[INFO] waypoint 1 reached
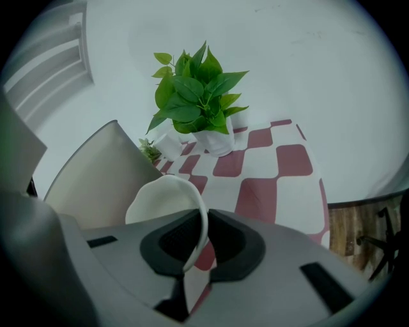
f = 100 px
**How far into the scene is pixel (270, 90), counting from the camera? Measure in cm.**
Approximately 19.9 cm

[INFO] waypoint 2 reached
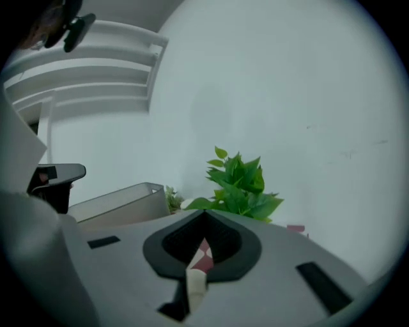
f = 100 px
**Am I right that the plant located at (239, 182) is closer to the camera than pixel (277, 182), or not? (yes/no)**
Yes

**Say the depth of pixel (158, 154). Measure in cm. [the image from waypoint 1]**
Approximately 51.7 cm

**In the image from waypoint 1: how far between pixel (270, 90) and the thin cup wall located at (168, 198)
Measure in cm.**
Approximately 34.7 cm

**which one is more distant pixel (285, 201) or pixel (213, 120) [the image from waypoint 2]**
Pixel (213, 120)

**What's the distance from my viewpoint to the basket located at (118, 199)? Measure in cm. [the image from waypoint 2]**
Approximately 30.1 cm

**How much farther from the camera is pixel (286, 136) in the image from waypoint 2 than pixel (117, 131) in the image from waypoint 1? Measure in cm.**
4.2 cm

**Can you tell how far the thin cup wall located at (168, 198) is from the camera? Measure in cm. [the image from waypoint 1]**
Approximately 13.1 cm

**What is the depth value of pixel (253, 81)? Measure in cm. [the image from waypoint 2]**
Approximately 23.3 cm

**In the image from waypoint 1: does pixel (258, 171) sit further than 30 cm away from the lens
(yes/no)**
No

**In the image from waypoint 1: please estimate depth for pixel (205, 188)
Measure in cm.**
Approximately 20.5 cm

